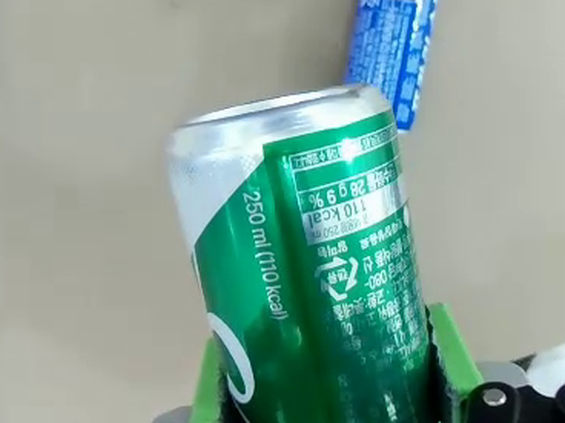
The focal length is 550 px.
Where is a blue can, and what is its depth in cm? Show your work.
Pixel: (398, 26)
Edge pixels: (354, 21), (431, 35)
Size in the image = sqrt((431 - 354)^2 + (35 - 21)^2) = 78 px
Actual size ≈ 5.2 cm
Distance from the camera = focal length * actual size / size in the image = 550 * 5.2 / 78 = 36.7 cm
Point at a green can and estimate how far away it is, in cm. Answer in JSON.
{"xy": [324, 322], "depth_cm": 11.0}
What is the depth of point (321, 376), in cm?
11.2
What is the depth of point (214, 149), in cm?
10.6
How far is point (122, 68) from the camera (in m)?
0.35
